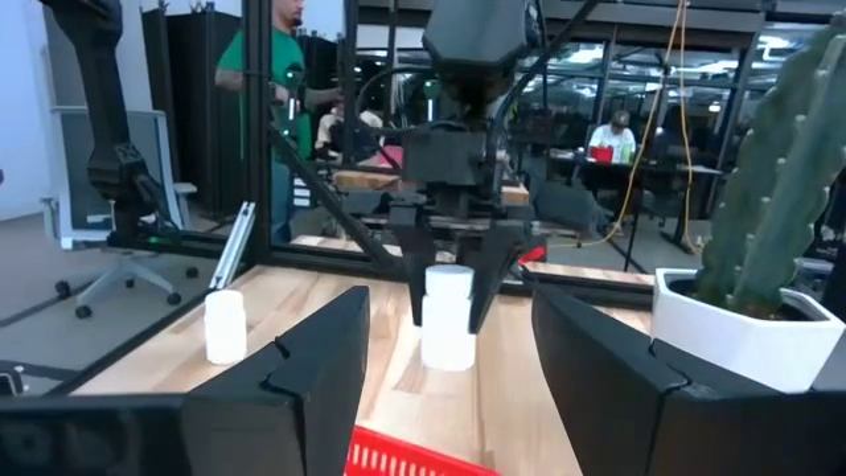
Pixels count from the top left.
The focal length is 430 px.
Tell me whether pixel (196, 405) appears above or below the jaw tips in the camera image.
below

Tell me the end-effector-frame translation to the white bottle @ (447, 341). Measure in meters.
0.009 right, 0.132 down, 0.179 forward

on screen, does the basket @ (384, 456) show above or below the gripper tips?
below

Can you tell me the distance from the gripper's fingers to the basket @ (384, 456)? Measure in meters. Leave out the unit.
0.216

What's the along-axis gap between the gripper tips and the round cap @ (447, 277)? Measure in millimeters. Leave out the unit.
183

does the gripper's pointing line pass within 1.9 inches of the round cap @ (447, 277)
no

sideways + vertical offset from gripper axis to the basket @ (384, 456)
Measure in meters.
0.035 left, 0.178 down

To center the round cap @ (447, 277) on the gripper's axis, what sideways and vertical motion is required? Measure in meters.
0.008 right, 0.080 down

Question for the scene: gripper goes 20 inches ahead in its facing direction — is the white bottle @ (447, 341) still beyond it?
no

